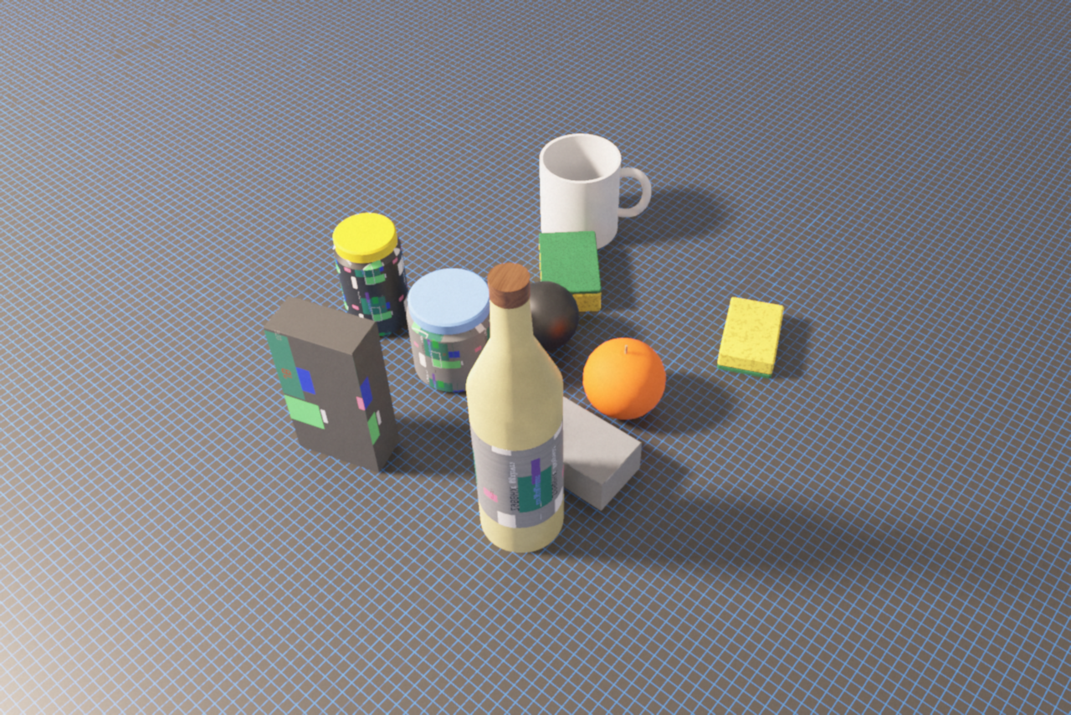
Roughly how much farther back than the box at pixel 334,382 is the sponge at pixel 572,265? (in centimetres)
approx. 22.6 cm

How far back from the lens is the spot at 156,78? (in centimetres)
approx. 145.7 cm

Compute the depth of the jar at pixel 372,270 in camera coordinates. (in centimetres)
approx. 102.7 cm

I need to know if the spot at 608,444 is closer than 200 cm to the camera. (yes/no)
yes

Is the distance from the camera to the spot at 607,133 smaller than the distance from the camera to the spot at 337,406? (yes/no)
no

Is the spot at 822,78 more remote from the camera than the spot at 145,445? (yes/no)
yes

